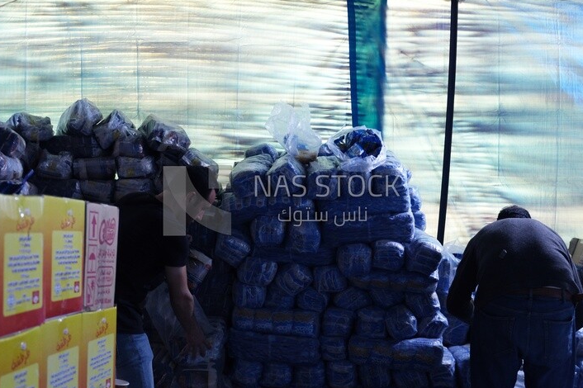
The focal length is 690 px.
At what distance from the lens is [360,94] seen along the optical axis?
5085 mm

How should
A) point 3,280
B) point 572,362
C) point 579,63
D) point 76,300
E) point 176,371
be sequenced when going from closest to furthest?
point 3,280 → point 76,300 → point 572,362 → point 176,371 → point 579,63

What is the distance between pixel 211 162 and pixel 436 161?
1.65 metres

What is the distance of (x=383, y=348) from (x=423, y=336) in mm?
265

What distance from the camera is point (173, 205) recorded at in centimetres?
310

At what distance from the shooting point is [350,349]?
172 inches

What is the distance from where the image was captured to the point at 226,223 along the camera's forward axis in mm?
4465

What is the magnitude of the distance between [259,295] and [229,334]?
0.33 m

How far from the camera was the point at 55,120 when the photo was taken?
511cm

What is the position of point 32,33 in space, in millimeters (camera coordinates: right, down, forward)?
(-1908, -1183, 5076)

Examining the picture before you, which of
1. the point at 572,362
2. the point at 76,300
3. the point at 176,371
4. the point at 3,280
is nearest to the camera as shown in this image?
the point at 3,280

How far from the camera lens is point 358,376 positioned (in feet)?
14.5

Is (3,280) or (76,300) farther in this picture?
(76,300)

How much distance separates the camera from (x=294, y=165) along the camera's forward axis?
14.5 ft

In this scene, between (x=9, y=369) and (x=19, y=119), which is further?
(x=19, y=119)

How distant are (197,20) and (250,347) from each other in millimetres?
2396

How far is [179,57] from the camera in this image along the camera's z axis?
5.07m

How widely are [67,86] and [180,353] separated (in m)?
2.20

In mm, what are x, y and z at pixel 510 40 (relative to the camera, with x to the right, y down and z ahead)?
(1591, -1118, 5051)

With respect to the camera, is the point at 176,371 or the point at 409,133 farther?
the point at 409,133

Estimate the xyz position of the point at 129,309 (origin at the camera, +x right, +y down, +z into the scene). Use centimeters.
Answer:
(-72, 51, 303)

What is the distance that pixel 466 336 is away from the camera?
4.69 m

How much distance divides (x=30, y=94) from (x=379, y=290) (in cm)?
291
